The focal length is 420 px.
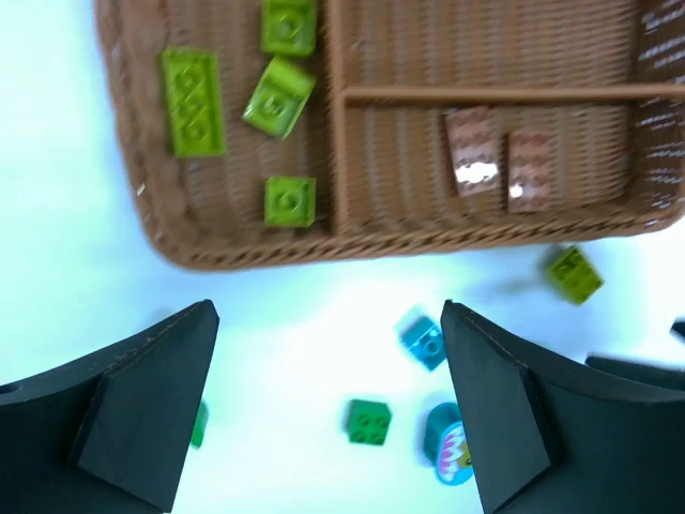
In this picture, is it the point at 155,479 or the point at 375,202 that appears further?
the point at 375,202

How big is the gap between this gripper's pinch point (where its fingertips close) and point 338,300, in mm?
196

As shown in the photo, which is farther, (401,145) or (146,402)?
(401,145)

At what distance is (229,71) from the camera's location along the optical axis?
0.29 m

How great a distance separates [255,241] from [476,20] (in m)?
0.23

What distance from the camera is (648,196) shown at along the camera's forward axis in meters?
0.33

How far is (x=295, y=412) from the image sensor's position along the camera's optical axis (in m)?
0.36

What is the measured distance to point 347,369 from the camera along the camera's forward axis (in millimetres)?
358

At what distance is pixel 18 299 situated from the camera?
0.996ft

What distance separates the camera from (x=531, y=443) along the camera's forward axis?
8.1 centimetres

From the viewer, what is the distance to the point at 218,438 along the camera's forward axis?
352mm

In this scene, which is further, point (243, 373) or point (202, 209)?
point (243, 373)

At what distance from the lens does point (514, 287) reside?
369mm

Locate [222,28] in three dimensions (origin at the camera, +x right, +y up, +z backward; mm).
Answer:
(-85, 157, -285)

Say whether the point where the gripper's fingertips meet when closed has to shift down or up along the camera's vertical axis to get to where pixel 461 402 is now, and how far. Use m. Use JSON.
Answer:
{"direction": "down", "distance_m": 0.026}

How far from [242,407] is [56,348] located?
5.85 inches

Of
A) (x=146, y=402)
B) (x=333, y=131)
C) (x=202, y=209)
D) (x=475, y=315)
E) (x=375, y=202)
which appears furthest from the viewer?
(x=375, y=202)

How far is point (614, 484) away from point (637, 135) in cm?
37.3

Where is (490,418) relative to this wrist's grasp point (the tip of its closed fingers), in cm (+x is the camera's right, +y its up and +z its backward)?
(4.2, -2.1, 4.6)

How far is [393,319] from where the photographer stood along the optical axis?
356 millimetres

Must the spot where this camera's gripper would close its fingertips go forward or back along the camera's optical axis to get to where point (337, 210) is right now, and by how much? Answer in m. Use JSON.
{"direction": "forward", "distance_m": 0.123}

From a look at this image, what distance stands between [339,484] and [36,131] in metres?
0.37

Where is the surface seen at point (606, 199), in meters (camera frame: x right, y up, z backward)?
(0.224, 0.050, -0.358)

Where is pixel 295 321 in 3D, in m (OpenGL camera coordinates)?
(-0.041, -0.052, -0.342)

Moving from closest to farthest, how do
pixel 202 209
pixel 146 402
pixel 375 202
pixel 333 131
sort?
1. pixel 146 402
2. pixel 333 131
3. pixel 202 209
4. pixel 375 202

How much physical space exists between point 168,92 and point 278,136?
7.8 centimetres

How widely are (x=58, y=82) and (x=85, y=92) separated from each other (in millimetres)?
17
